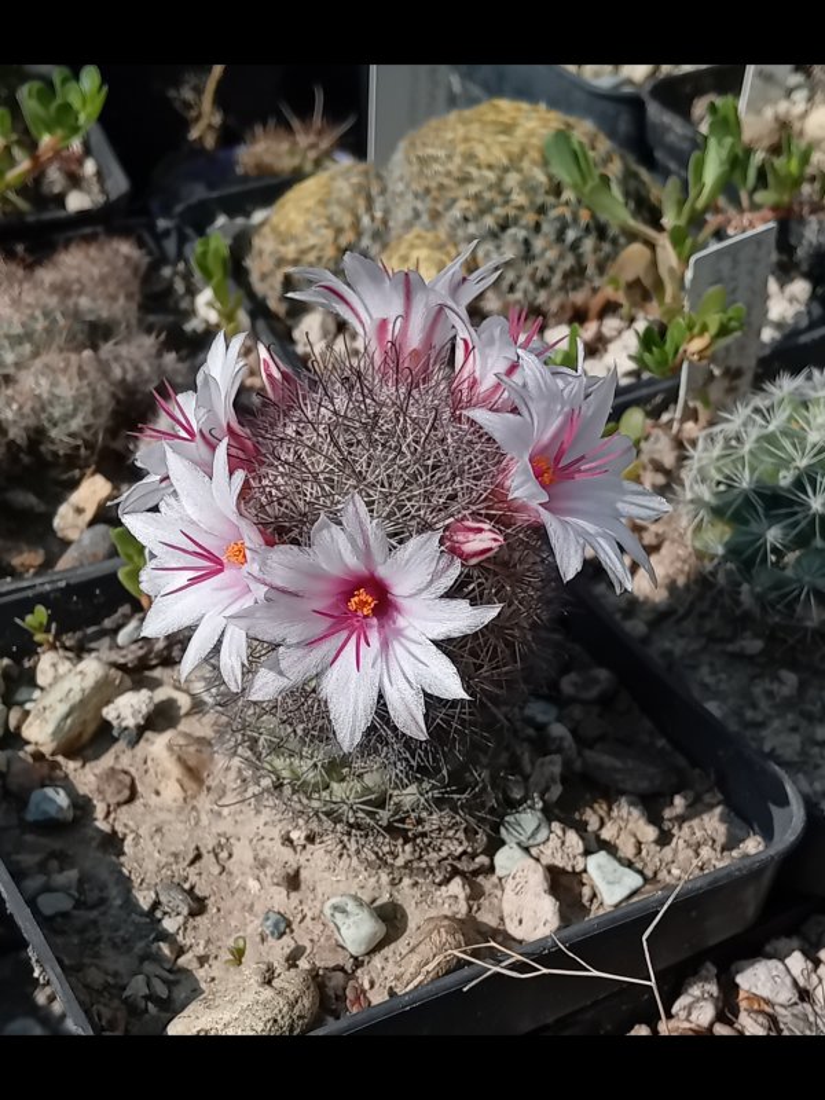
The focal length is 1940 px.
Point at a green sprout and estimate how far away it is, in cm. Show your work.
Location: (217, 279)
Endpoints: (205, 237), (234, 334)
Size in pixels = √((234 − 205)² + (334 − 237)²) = 101 px
Actual size ≈ 1.7 cm
Distance from the camera = focal length × actual size ÷ size in pixels = 1940 × 1.7 ÷ 101 = 32.7 cm
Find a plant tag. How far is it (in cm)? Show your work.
Location: (740, 288)
Endpoints: (723, 403), (740, 234)
Size in pixels = √((740 − 723)² + (403 − 234)²) = 170 px
Actual size ≈ 2.7 cm
Distance from the camera = focal length × actual size ÷ size in pixels = 1940 × 2.7 ÷ 170 = 30.8 cm
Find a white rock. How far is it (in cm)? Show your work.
Location: (73, 707)
Endpoints: (37, 747), (112, 668)
Size in pixels = √((112 − 37)² + (747 − 668)²) = 109 px
Actual size ≈ 1.6 cm
Distance from the camera = focal length × actual size ÷ size in pixels = 1940 × 1.6 ÷ 109 = 28.5 cm
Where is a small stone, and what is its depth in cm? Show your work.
Location: (252, 1009)
Endpoints: (168, 1025), (318, 997)
Size in pixels = √((318 − 168)² + (1025 − 997)²) = 153 px
Actual size ≈ 1.9 cm
Distance from the camera = focal length × actual size ÷ size in pixels = 1940 × 1.9 ÷ 153 = 24.1 cm
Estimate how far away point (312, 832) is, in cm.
26.8
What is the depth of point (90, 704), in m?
0.284
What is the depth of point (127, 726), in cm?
28.4
